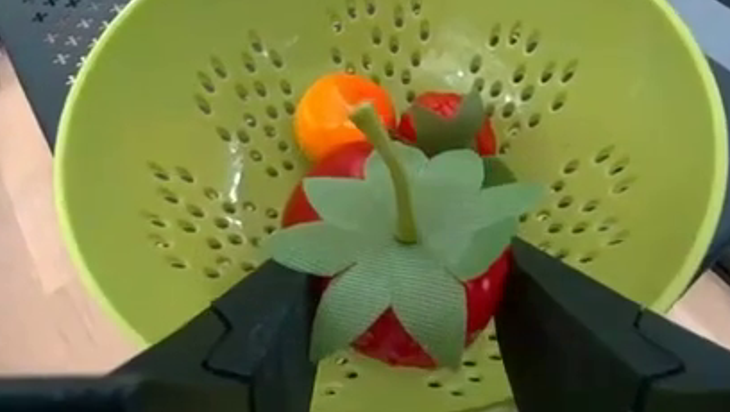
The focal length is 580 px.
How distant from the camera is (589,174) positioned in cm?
16.1

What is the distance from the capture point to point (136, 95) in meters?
0.16

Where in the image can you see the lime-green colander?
[396, 128]

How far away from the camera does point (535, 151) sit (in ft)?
0.59

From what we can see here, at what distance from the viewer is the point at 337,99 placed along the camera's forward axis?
6.93 inches

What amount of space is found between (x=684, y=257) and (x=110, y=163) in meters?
0.13

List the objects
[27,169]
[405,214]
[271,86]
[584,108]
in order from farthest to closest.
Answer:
[27,169]
[271,86]
[584,108]
[405,214]

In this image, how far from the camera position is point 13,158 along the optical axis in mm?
410

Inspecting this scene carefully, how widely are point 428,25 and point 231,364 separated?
0.507 ft

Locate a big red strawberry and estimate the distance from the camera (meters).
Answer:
(403,264), 0.091 meters

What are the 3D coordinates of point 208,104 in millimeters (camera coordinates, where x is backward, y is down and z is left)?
(-178, -31, 49)

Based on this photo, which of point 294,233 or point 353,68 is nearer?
point 294,233

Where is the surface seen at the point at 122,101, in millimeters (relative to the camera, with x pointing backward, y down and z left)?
(-153, -28, 65)

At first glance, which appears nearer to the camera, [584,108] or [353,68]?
[584,108]

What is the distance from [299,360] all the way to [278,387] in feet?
0.04

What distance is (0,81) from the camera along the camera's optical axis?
1.470 feet

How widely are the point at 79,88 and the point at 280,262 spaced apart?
0.08 m

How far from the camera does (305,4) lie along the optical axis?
0.606 ft

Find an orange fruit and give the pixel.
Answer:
(337, 113)

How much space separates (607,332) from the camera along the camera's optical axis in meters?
0.07
